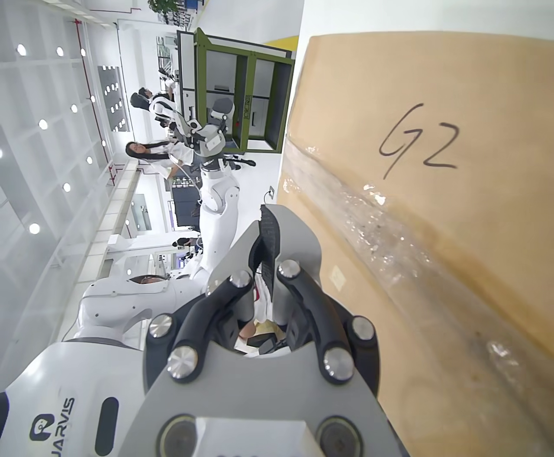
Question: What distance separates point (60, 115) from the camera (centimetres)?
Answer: Around 421.9 centimetres.

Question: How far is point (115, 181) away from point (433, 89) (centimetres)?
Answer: Around 709.3 centimetres.

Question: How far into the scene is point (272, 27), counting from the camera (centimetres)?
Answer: Around 180.3 centimetres.

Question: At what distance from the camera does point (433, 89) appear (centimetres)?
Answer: Around 9.7 centimetres.

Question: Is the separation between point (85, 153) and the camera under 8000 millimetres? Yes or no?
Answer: Yes.

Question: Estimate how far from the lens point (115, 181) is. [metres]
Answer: Around 5.640 metres.

